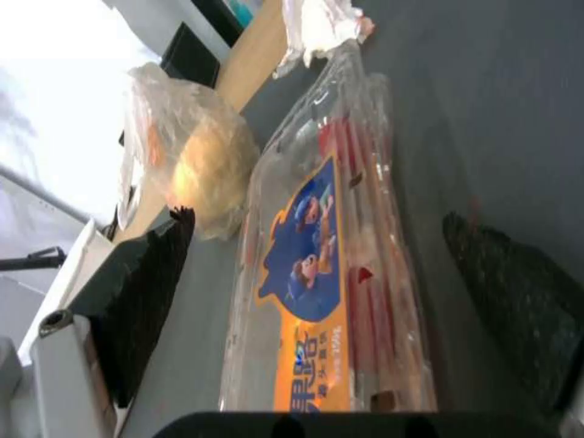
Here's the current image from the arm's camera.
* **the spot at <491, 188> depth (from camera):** 133 millimeters
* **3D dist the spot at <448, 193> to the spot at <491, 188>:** 19 millimeters
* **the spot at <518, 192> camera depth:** 124 millimeters
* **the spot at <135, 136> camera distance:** 232 millimeters
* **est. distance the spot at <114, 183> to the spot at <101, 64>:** 281 millimeters
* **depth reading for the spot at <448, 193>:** 147 millimeters
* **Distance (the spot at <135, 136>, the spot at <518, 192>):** 248 millimeters
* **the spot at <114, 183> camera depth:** 849 millimeters
